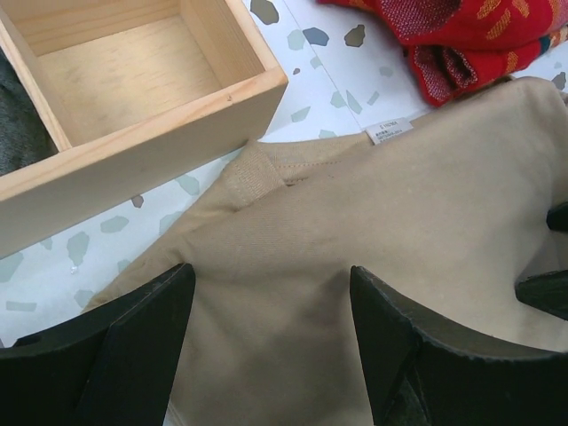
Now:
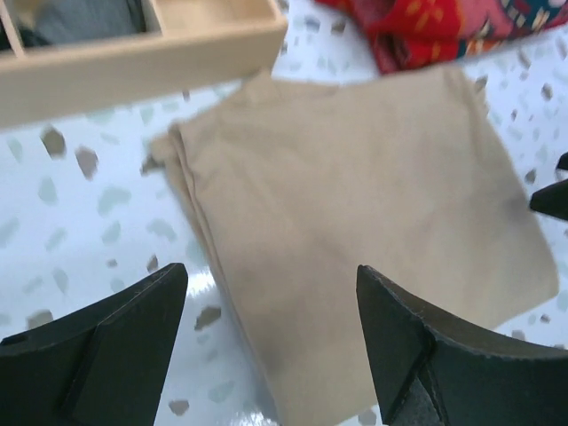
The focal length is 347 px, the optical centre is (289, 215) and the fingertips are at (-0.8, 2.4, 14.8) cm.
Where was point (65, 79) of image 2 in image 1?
out of view
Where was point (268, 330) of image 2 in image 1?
out of view
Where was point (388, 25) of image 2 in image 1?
[442, 39]
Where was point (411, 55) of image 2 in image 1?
[476, 76]
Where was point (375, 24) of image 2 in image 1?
[420, 36]
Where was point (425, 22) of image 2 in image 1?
[504, 27]
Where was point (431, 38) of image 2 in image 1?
[508, 46]
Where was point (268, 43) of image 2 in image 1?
[257, 105]
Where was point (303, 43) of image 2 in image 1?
[306, 72]
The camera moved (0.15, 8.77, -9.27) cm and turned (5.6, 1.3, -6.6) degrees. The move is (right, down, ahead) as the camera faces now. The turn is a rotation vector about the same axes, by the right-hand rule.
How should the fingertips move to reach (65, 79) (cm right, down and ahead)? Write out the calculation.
Same point in image 1: out of view, so can't triangulate
Estimated depth ≈ 19.1 cm
Right of the camera ≈ -12.5 cm
Down from the camera ≈ -7.6 cm
Offset = (right, down, depth) − fingertips = (-12.5, -7.6, 19.1) − (-0.8, 2.4, 14.8) = (-11.7, -10.0, 4.3) cm
Between the fingers? no
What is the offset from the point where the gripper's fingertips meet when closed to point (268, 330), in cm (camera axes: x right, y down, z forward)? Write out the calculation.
Same point in image 1: out of view, so can't triangulate
Estimated depth ≈ 21.3 cm
Right of the camera = (x − centre x) × depth / focal length = (268 − 289) × 21.3 / 347 = -1.3 cm
Down from the camera = (y − centre y) × depth / focal length = (330 − 215) × 21.3 / 347 = 7.1 cm
Offset = (right, down, depth) − fingertips = (-1.3, 7.1, 21.3) − (-0.8, 2.4, 14.8) = (-0.5, 4.7, 6.5) cm
Between the fingers? no
